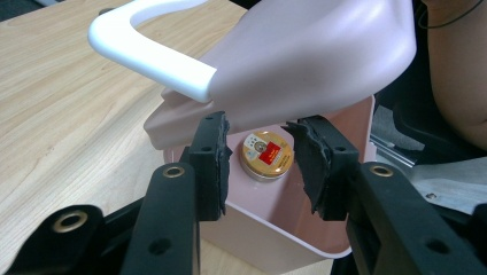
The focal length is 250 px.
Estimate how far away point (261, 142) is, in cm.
34.2
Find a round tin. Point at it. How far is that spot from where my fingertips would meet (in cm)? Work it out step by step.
Where the fingertips would meet: at (265, 142), depth ~ 11.2 cm
Round tin: at (265, 151), depth ~ 33.5 cm
Ahead = object depth - fingertip depth = 33.5 - 11.2 = 22.3 cm
Right of the fingertips ~ 2.0 cm
Down from the fingertips ~ 1.7 cm
Distance = sqrt(ahead**2 + right**2 + down**2) = sqrt(22.3**2 + 2.0**2 + 1.7**2) = 22.5 cm
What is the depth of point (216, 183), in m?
0.082
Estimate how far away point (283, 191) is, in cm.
33.1
